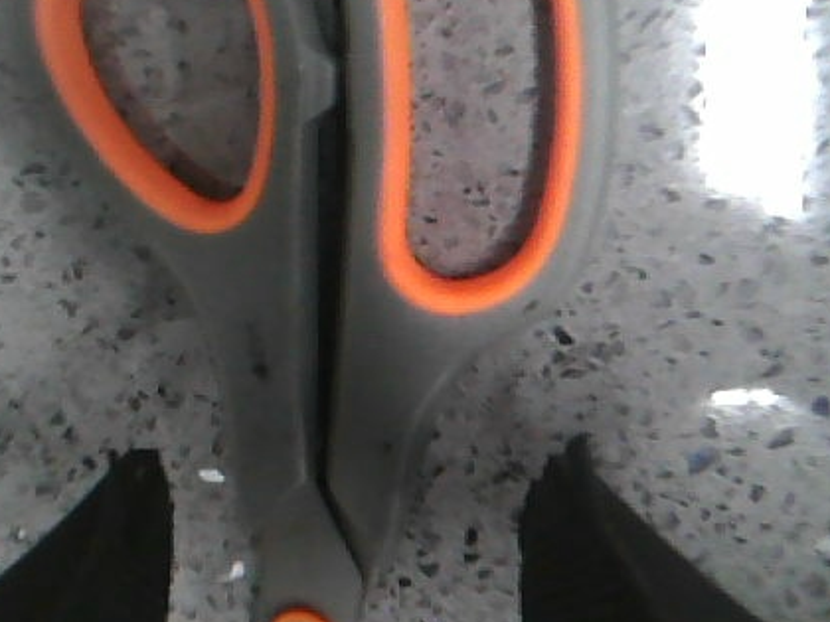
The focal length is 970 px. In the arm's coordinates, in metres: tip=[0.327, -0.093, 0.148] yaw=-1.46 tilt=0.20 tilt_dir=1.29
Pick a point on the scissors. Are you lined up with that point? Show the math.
Scissors: pixel (327, 415)
Spot straight below the gripper: (373, 448)
Offset right in the image ≈ -0.007 m
Offset up in the image ≈ 0.003 m
Image right, in the arm's axes = (cos(yaw), sin(yaw)) = (cos(-1.46), sin(-1.46)) = (0.111, -0.994)
Image up, in the arm's axes = (-sin(yaw), cos(yaw)) = (0.994, 0.111)
Move = offset right · image right + offset up · image up = -0.007 · (0.111, -0.994) + 0.003 · (0.994, 0.111) = (0.002, 0.007) m
Goal = tip + move = (0.327, -0.093) + (0.002, 0.007) = (0.329, -0.086) m
Length of the move = √(0.002² + 0.007²) = 0.007 m
Lined up (within 0.02 m)? 0.007 < 0.02, so yes
